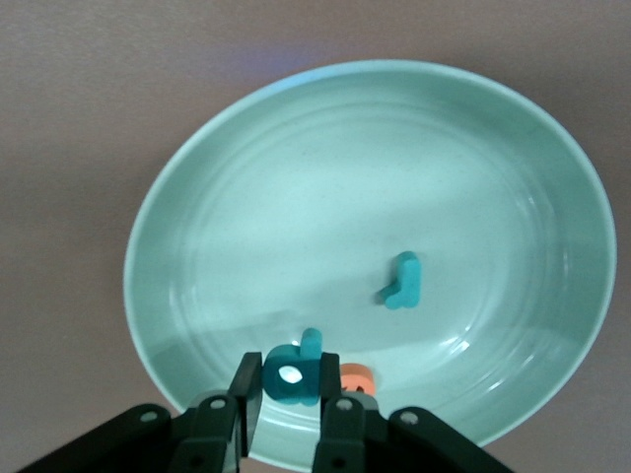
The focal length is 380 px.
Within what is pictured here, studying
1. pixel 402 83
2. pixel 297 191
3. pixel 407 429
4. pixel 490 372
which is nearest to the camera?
pixel 407 429

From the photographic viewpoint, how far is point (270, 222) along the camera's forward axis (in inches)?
6.42

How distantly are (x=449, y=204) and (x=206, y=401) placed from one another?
11.9 cm

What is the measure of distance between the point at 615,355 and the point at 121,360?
0.264 meters

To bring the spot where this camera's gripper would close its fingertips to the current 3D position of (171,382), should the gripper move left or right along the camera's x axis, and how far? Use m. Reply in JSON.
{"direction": "left", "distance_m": 0.057}

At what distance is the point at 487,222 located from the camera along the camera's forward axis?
164mm

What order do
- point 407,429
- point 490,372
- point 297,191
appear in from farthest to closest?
point 490,372 > point 297,191 > point 407,429

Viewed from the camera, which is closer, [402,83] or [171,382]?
[402,83]

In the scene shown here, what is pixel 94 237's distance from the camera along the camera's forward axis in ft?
0.561

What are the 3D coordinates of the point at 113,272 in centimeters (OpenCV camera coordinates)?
(-9.6, 1.6, 17.9)

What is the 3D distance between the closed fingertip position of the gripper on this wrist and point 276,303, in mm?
34

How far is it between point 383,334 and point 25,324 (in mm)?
180

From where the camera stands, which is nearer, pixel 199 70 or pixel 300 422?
pixel 199 70

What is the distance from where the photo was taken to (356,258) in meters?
0.171

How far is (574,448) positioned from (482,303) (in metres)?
0.137

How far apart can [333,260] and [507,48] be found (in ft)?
0.352

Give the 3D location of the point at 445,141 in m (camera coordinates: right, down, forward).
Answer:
(0.049, -0.037, 0.147)

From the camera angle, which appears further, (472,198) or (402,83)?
(472,198)

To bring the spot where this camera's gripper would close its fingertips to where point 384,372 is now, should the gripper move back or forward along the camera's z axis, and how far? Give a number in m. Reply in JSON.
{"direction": "forward", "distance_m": 0.035}

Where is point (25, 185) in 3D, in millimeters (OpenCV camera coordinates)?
(-124, -22, 160)

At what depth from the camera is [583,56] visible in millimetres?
142

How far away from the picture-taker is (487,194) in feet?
0.518

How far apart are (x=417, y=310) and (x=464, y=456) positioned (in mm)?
93

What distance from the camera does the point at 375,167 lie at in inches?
6.06

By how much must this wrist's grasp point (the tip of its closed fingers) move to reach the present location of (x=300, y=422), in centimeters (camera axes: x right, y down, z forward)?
(0.1, 4.0, 4.1)

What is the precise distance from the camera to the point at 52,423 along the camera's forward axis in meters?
0.220

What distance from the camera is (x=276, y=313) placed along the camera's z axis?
0.182 meters
